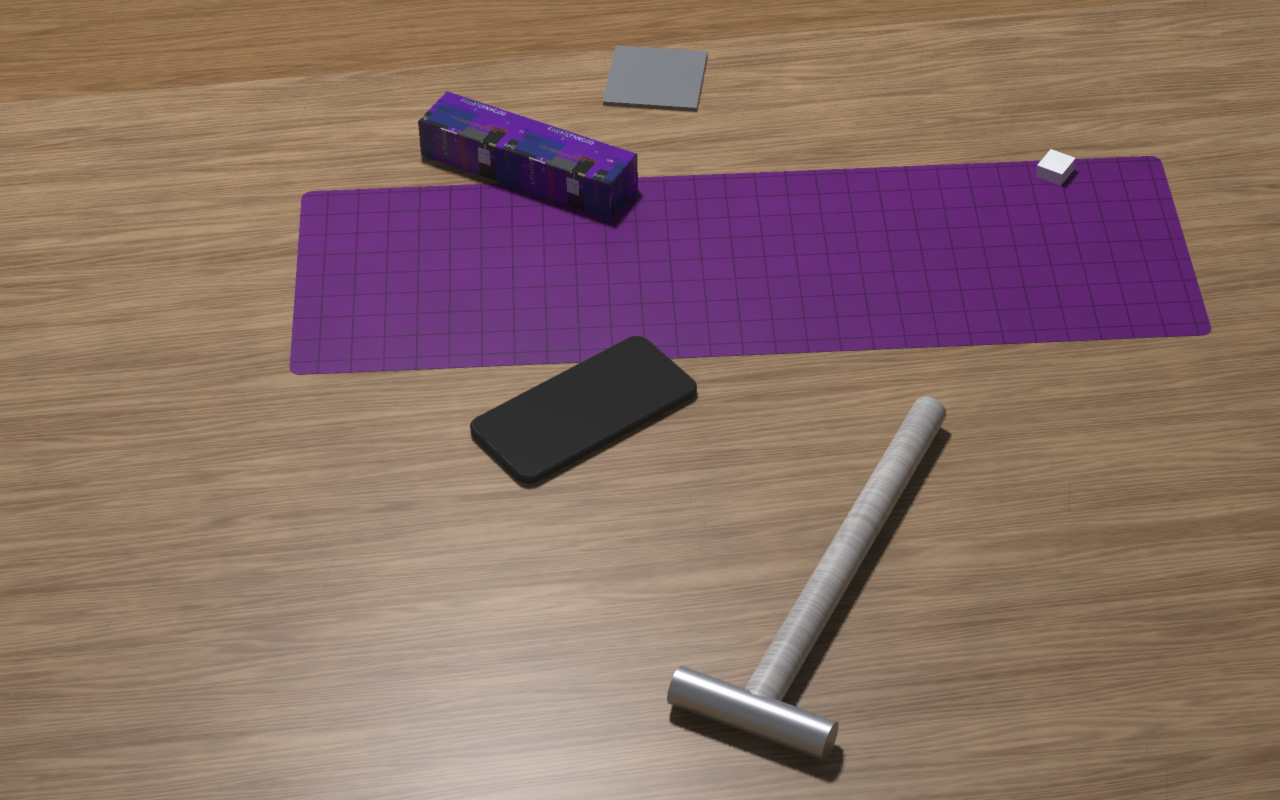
- Camera distance of the block at column 1055, row 167? Tell me briefly.
- Looks like 2.14 m.
- Camera distance of the hammer at column 813, row 609? Tell me briefly.
- Looks like 1.78 m.
- Camera distance of the spot at column 878, row 496? Tell me briefly.
- Looks like 1.86 m.
- Camera distance of the phone at column 582, row 409? Tell me briefly.
- Looks like 1.95 m.
- Camera distance of the tile at column 655, row 78? Tell me briefly.
- Looks like 2.24 m.
- Camera distance of the spot at column 646, row 51? Tell me briefly.
- Looks like 2.27 m.
